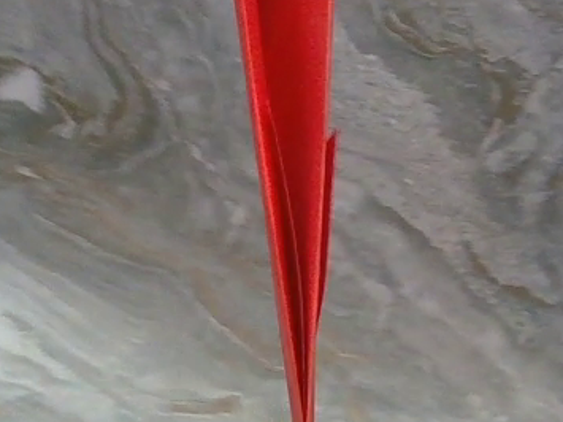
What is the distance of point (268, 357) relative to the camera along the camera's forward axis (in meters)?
0.220

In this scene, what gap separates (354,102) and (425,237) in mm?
64

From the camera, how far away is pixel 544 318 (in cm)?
22.6

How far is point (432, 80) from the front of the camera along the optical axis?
262 mm

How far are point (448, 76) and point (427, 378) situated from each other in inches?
4.96

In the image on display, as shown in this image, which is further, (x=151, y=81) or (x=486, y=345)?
(x=151, y=81)

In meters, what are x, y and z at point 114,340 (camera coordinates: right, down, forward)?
(-0.060, 0.047, 0.222)

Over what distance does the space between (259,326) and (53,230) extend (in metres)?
0.086

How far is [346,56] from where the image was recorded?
0.872 ft

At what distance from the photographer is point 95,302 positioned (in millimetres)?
227

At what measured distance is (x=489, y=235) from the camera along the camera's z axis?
237 millimetres

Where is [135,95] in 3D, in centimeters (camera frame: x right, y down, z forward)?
(-5.9, -4.7, 25.8)

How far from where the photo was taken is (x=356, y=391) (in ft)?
0.708

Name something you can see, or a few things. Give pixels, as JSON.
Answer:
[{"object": "paper plane", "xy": [292, 110]}]

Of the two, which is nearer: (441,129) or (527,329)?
(527,329)

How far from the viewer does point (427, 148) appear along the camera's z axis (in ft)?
0.821

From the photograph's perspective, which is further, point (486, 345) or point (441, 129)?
point (441, 129)

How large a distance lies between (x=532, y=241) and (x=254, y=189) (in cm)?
11.0
